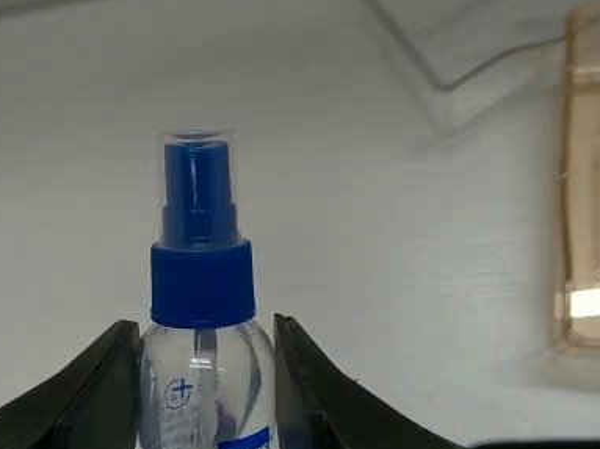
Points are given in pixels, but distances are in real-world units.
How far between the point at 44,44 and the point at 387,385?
1.199ft

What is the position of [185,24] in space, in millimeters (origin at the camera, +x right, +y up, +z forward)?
(-83, 144, 446)

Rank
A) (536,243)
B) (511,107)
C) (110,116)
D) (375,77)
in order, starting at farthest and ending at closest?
(110,116) → (375,77) → (511,107) → (536,243)

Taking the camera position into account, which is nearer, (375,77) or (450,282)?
(450,282)

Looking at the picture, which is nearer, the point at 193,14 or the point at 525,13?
the point at 525,13

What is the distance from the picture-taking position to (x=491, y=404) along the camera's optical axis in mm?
324

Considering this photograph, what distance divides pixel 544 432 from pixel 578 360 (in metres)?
0.040

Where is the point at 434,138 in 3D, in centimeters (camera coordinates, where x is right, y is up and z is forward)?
(7.8, 5.0, 37.5)

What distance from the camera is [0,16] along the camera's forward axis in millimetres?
498

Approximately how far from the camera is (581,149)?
35.1cm

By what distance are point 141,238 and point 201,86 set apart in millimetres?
113

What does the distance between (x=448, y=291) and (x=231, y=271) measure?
24.0cm

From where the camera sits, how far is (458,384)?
1.084 ft

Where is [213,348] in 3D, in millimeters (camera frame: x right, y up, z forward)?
(-18, -26, 127)

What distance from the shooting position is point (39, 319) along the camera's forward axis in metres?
0.401

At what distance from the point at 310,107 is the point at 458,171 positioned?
10.0cm

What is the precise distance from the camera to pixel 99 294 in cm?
39.6

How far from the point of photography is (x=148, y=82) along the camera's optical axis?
43.9 centimetres

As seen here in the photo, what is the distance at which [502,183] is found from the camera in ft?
1.174

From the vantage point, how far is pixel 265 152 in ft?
1.307

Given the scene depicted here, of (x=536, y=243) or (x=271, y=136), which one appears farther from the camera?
(x=271, y=136)

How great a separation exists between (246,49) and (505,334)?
24.6cm

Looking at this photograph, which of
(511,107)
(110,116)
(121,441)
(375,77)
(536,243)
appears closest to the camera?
(121,441)
